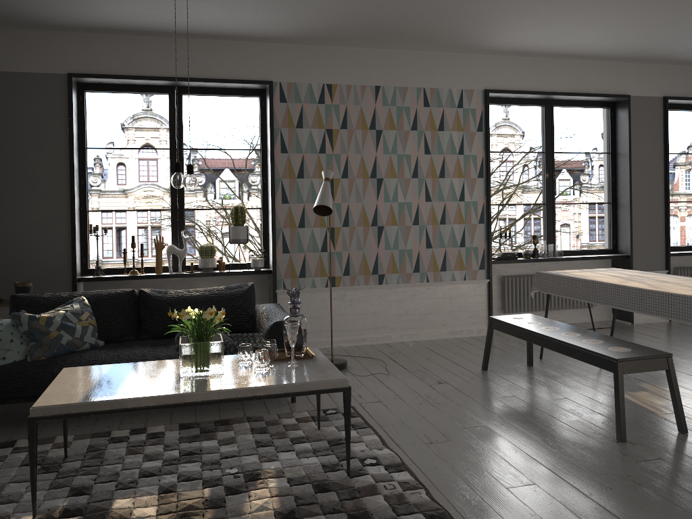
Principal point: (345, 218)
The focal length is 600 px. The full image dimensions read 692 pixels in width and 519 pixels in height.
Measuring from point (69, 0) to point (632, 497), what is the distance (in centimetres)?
488

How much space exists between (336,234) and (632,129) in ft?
12.1

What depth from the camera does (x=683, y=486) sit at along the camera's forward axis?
9.30 ft

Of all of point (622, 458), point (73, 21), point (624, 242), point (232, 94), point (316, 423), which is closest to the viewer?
point (622, 458)

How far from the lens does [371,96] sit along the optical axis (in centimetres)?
607

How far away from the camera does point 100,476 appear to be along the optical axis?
304 centimetres

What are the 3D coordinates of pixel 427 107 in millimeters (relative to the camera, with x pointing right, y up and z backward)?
(849, 1162, -6231)

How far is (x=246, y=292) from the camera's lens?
468cm

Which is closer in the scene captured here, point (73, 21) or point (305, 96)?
point (73, 21)

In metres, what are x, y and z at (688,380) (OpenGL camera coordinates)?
(2.62, -1.24, -4.58)

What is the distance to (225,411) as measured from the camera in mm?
4061

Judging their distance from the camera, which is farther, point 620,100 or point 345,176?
point 620,100

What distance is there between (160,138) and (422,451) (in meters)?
34.3

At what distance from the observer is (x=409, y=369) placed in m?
5.03

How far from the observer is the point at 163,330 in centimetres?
446

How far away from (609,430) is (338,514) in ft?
6.22

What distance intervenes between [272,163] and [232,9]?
1.50 m

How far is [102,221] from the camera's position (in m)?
34.3

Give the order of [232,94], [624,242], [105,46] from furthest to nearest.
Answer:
[624,242] > [232,94] > [105,46]

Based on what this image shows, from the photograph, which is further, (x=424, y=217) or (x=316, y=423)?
(x=424, y=217)

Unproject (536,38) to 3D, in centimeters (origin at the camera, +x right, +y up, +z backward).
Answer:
(186, 175, -584)

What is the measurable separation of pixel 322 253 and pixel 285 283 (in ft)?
1.52

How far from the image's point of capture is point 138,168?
34.8 metres
